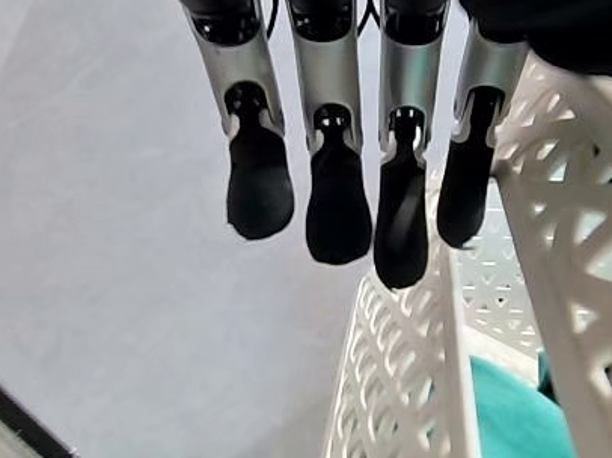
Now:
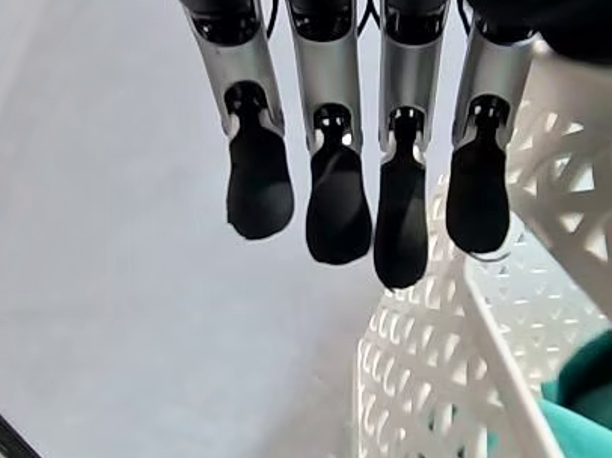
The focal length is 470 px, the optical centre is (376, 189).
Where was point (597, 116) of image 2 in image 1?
moved
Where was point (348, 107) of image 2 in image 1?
on the gripper
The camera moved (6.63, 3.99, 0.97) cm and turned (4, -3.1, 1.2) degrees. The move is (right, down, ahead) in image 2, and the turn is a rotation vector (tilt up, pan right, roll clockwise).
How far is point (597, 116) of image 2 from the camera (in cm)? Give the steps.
In image 1: it moved, so can't triangulate
Depth: about 11.8 cm
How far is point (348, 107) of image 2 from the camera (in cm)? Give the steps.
In image 1: it moves with the camera, so can't triangulate
Depth: about 11.6 cm
